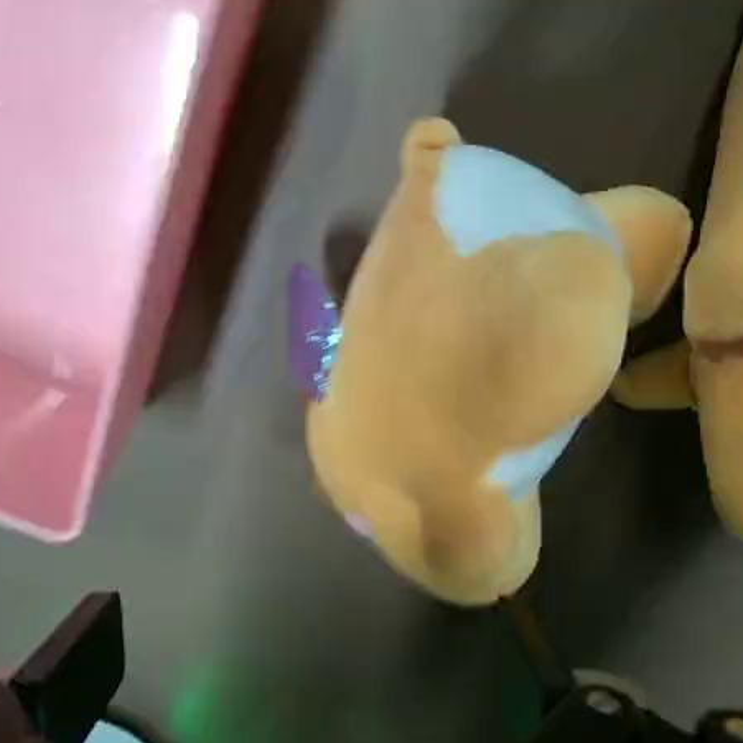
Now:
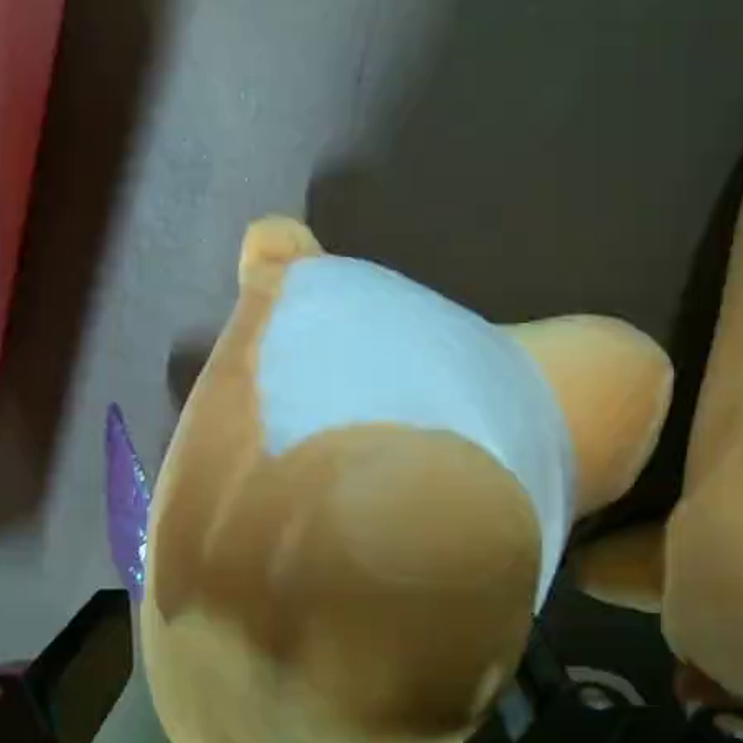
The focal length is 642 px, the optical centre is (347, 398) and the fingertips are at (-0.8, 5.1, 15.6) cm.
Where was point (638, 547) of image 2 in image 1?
[660, 361]
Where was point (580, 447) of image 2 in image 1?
[634, 271]
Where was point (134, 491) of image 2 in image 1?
[319, 320]
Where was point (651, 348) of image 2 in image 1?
[674, 203]
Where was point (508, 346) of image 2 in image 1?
[589, 204]
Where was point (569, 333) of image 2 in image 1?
[624, 195]
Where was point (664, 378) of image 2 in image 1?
[684, 225]
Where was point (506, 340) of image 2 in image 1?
[587, 200]
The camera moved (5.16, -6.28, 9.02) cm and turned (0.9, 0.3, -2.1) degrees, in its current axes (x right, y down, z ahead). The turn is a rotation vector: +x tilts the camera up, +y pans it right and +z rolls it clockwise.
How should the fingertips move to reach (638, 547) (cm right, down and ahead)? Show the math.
Same point in image 1: (660, 361)
Lens distortion: small
Corrected for the turn = (660, 361) rotated by (-0.9, -0.3, 2.1) degrees = (657, 383)
Parallax in y = 383 - 547 = -164 px
Pixels from centre = 383 - 398 = -15 px
Depth = (focal length × move down - pixels from centre × move ahead) / parallax = (642 × (-6.28) - (-15) × 9.02) / (-164) = (-4031.76 - (-135.3)) / (-164) = -3896.46 / (-164) = 23.8 cm
Right of the camera = (x - centre x) × depth / focal length = (638 - 347) × 23.8 / 642 = 10.8 cm
Down from the camera = (y - centre y) × depth / focal length = (547 - 398) × 23.8 / 642 = 5.5 cm
From the fingertips = (right, down, depth) - fingertips = (10.8, 5.5, 23.8) - (-0.8, 5.1, 15.6) = (11.6, 0.4, 8.2) cm
Between the fingers? no
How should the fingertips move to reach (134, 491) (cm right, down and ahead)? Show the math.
Same point in image 1: (319, 320)
Lens distortion: small
Corrected for the turn = (319, 320) rotated by (-0.9, -0.3, 2.1) degrees = (318, 329)
Parallax in x = 318 - 134 = 184 px
Pixels from centre = 318 - 347 = -29 px
Depth = (focal length × move right - pixels from centre × move ahead) / parallax = (642 × 5.16 - (-29) × 9.02) / 184 = (3312.72 - (-261.58)) / 184 = 3574.3 / 184 = 19.4 cm
Right of the camera = (x - centre x) × depth / focal length = (134 - 347) × 19.4 / 642 = -6.4 cm
Down from the camera = (y - centre y) × depth / focal length = (491 - 398) × 19.4 / 642 = 2.8 cm
From the fingertips = (right, down, depth) - fingertips = (-6.4, 2.8, 19.4) - (-0.8, 5.1, 15.6) = (-5.6, -2.3, 3.8) cm
Between the fingers? no
